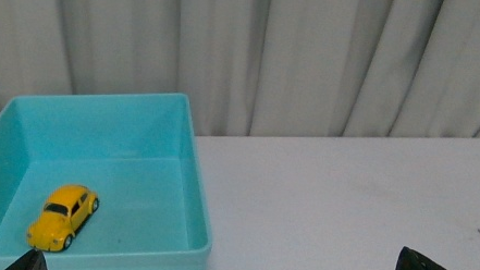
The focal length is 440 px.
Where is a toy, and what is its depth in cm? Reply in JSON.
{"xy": [69, 207], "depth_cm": 46.6}
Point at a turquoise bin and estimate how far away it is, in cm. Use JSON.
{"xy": [148, 152], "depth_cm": 63.2}
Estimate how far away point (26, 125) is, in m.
0.601
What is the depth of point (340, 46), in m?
0.604
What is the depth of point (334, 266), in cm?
46.0
